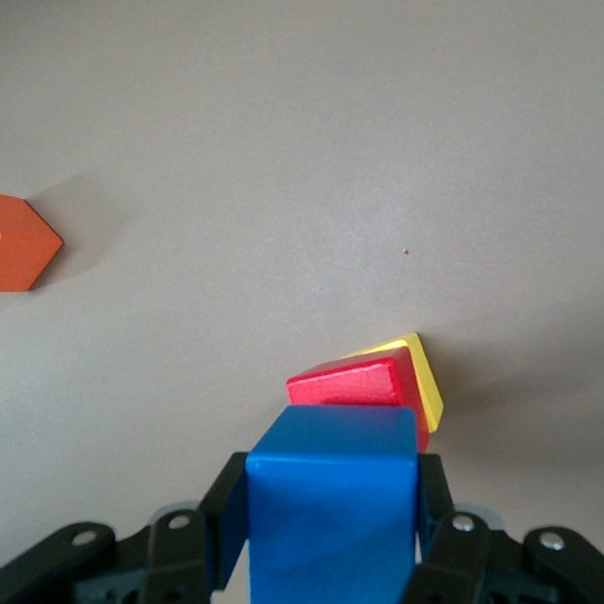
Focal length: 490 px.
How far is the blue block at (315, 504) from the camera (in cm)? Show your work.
Actual size ≈ 4.7 cm
Opposite edges: (248, 504), (415, 504)
Size in the image = 415 - 248 = 167 px
Distance = focal length · actual size / size in the image = 490 · 4.7 / 167 = 13.8 cm
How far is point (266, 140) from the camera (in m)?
0.315
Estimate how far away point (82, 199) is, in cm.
34.7
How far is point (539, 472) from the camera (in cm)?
28.3
